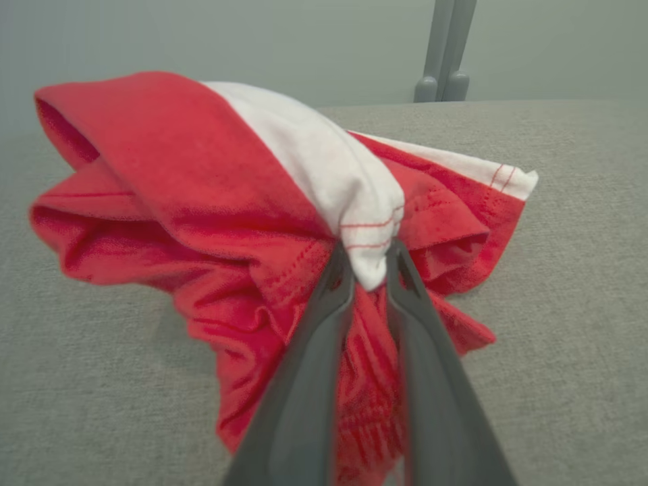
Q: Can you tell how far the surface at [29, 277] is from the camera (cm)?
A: 18.4 cm
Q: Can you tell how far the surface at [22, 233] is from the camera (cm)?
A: 20.4 cm
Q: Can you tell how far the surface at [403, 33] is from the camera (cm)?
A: 49.2 cm
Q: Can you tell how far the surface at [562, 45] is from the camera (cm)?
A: 51.7 cm
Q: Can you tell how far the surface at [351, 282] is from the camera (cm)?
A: 9.1 cm
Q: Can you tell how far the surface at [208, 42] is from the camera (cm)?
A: 49.2 cm
